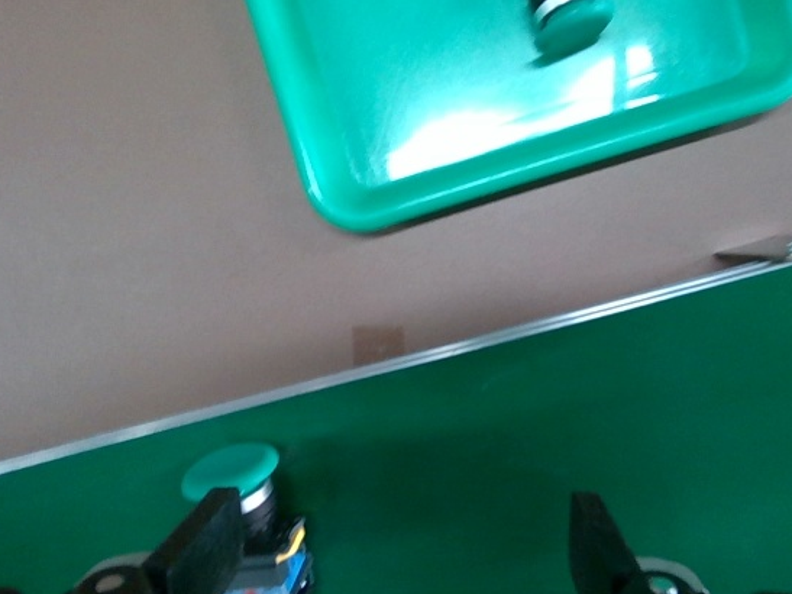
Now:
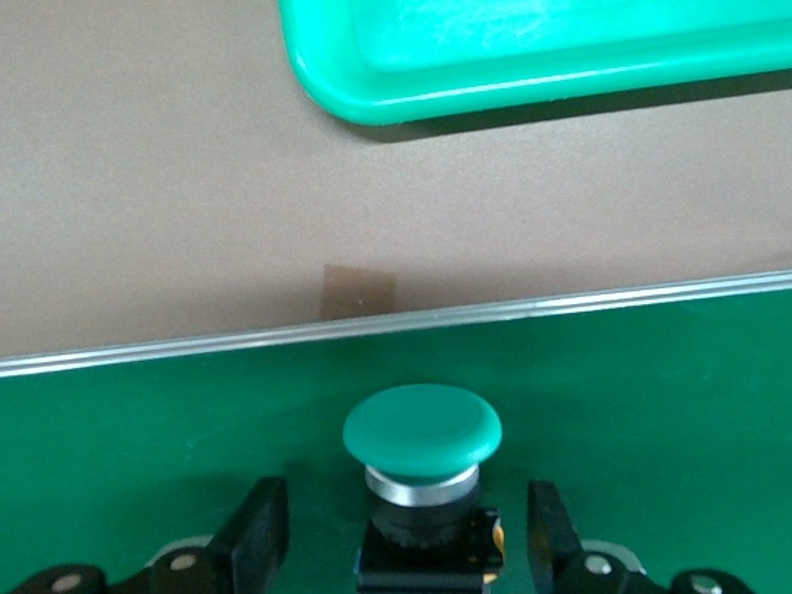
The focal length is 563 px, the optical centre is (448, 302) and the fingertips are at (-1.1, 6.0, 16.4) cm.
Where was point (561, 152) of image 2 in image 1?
[505, 223]
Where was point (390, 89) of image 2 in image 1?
[377, 204]
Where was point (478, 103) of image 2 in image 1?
[437, 205]
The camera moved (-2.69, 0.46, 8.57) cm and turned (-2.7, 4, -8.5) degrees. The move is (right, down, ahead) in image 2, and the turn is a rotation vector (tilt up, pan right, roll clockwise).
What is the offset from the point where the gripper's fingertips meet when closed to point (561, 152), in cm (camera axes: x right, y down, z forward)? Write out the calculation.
In image 1: (505, 223)
Lens distortion: small
With the camera's turn undone = (505, 223) rotated by (2.7, -4, 8.5) degrees = (479, 203)
Shift in x = 479 − 561 = -82 px
Pixels from centre = 479 − 448 = 31 px
Depth = (focal length × move right − pixels from centre × move ahead) / shift = (563 × (-2.69) − 31 × 8.57) / (-82) = (-1514.47 − 265.67) / (-82) = -1780.14 / (-82) = 21.7 cm
Right of the camera = (x − centre x) × depth / focal length = (561 − 448) × 21.7 / 563 = 4.4 cm
Down from the camera = (y − centre y) × depth / focal length = (152 − 302) × 21.7 / 563 = -5.8 cm
From the fingertips = (right, down, depth) − fingertips = (4.4, -5.8, 21.7) − (-1.1, 6.0, 16.4) = (5.5, -11.8, 5.3) cm
Would closing now pinch that exact spot? no
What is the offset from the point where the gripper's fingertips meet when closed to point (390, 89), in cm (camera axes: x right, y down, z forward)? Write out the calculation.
In image 1: (377, 204)
Lens distortion: small
With the camera's turn undone = (377, 204) rotated by (2.7, -4, 8.5) degrees = (354, 163)
Shift in y = 163 − 89 = 74 px
Pixels from centre = 163 − 302 = -139 px
Depth = (focal length × move down − pixels from centre × move ahead) / shift = (563 × 0.46 − (-139) × 8.57) / 74 = (258.98 − (-1191.23)) / 74 = 1450.21 / 74 = 19.6 cm
Right of the camera = (x − centre x) × depth / focal length = (390 − 448) × 19.6 / 563 = -2.0 cm
Down from the camera = (y − centre y) × depth / focal length = (89 − 302) × 19.6 / 563 = -7.4 cm
From the fingertips = (right, down, depth) − fingertips = (-2.0, -7.4, 19.6) − (-1.1, 6.0, 16.4) = (-0.9, -13.4, 3.2) cm
Would closing now pinch that exact spot? no
